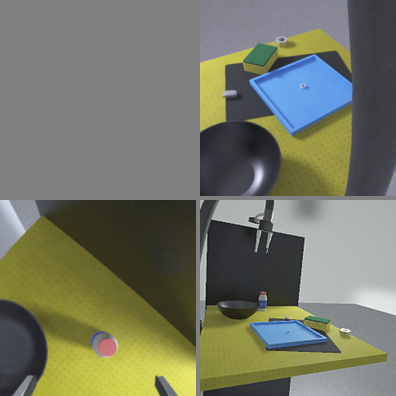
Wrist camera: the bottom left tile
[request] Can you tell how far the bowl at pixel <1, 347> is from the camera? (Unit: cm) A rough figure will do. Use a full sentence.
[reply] Relative to the camera, the bowl at pixel <1, 347> sits at a depth of 44 centimeters.
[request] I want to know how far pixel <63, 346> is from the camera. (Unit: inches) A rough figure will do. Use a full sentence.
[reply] The camera sees pixel <63, 346> at a depth of 18 inches.
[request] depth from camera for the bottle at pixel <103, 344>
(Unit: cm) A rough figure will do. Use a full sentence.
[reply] Seen from the camera, the bottle at pixel <103, 344> lies at a depth of 36 centimeters.
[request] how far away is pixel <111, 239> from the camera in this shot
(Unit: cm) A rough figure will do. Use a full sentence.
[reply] Relative to the camera, pixel <111, 239> sits at a depth of 34 centimeters.
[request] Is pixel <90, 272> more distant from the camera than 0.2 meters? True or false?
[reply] true
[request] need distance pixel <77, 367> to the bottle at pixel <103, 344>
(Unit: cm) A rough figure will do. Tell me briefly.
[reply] Straight-line distance, pixel <77, 367> to the bottle at pixel <103, 344>: 13 centimeters.
